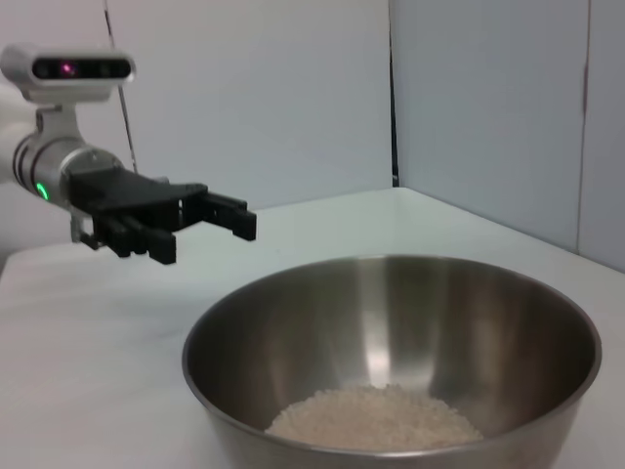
The photo places the bowl at x=391, y=303 at a depth of 0.43 metres.
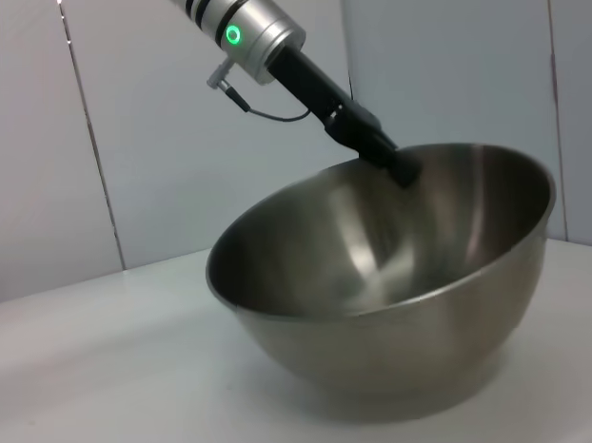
The photo places the point at x=226, y=337 at a depth of 0.53 metres.
